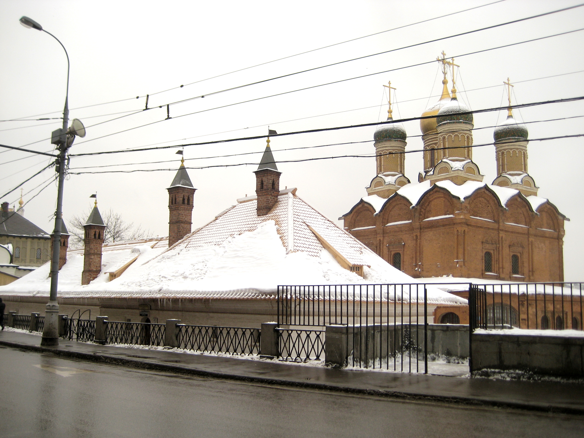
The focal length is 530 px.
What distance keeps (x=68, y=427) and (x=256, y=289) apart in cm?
1017

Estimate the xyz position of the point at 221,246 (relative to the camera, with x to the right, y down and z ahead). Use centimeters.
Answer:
(-279, 108, 2111)

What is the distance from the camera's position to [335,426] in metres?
6.75

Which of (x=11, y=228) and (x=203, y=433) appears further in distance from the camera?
(x=11, y=228)

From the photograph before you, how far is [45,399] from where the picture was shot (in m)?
8.15

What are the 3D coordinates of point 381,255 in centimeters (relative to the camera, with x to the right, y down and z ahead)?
(676, 276, 4041)

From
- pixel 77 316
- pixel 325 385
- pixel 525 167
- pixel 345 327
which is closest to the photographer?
pixel 325 385

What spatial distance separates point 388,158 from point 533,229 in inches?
517

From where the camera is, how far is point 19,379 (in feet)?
33.4

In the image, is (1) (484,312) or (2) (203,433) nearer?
(2) (203,433)

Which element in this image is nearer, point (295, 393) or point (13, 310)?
point (295, 393)

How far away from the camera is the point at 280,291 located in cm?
1592

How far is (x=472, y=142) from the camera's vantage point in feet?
138

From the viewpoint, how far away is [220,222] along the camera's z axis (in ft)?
78.6

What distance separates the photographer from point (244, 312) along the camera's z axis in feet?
57.6

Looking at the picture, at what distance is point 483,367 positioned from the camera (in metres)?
10.1

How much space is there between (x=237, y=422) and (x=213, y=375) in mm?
4511

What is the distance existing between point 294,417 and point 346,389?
238 cm

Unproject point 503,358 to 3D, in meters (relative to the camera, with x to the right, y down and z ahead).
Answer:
(3.91, 2.57, 9.88)

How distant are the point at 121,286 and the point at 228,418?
16.0 m

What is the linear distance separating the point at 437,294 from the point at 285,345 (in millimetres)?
7591

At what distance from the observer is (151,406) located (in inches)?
308

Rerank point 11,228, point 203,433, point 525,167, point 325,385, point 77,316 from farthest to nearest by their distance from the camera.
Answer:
point 11,228 → point 525,167 → point 77,316 → point 325,385 → point 203,433
